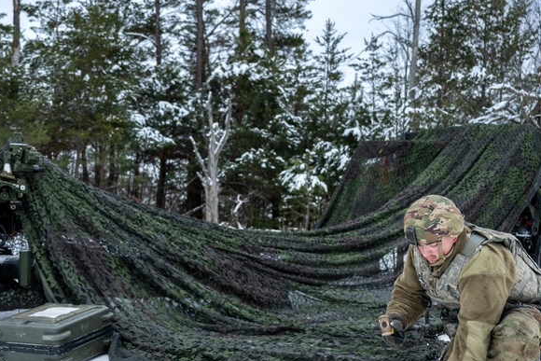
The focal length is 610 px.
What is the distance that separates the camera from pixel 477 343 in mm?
2332

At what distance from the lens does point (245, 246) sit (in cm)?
509

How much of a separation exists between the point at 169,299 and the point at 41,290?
0.91 m

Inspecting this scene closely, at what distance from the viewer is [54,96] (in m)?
14.4

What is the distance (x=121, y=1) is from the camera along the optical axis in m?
17.8

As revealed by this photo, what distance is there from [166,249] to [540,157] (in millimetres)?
4174

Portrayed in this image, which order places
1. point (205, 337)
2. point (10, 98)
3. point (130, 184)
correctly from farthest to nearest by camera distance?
point (130, 184) → point (10, 98) → point (205, 337)

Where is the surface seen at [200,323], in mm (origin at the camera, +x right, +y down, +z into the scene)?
(-487, 983, 4210)

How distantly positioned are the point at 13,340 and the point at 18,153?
1.43 m

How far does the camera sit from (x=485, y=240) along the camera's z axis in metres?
2.49

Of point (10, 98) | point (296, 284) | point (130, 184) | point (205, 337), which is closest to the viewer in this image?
point (205, 337)

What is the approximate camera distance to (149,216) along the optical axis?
15.8 ft

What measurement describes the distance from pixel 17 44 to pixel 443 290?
1795 cm

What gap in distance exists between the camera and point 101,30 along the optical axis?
14.7 m

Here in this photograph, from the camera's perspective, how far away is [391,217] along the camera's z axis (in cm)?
617

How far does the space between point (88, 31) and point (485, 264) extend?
45.5 ft

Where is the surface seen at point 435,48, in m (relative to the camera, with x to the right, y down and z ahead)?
(4.76, -3.84, 17.76)

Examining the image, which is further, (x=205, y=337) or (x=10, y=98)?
(x=10, y=98)

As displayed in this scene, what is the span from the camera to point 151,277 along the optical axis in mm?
4345

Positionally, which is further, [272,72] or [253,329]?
[272,72]

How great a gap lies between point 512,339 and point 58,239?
3.00m

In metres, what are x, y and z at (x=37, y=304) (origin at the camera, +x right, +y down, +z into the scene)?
(-1.65, 0.88, 4.31)

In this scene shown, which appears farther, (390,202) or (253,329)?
(390,202)
